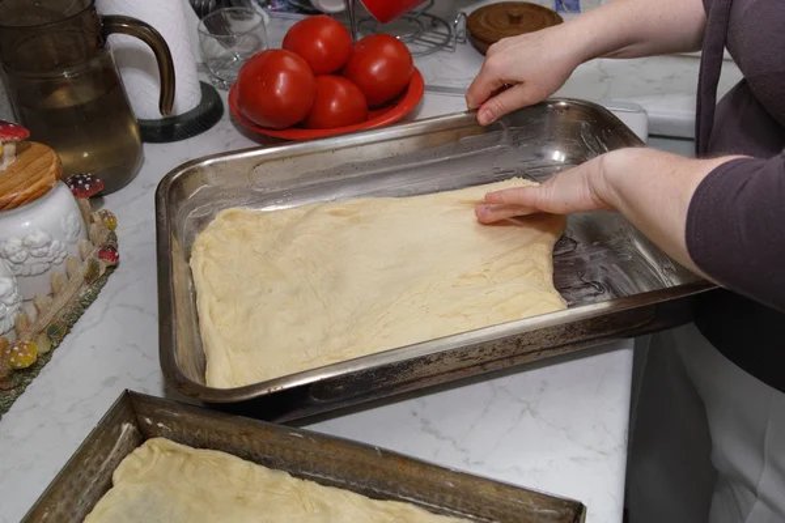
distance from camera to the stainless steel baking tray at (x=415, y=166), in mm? 1064 mm
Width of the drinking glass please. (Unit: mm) 75 mm
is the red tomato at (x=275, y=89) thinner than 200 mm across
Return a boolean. True
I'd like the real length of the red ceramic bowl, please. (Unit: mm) 175 mm
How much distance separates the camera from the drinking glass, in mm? 1237 mm
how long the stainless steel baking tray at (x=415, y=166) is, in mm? 474 mm
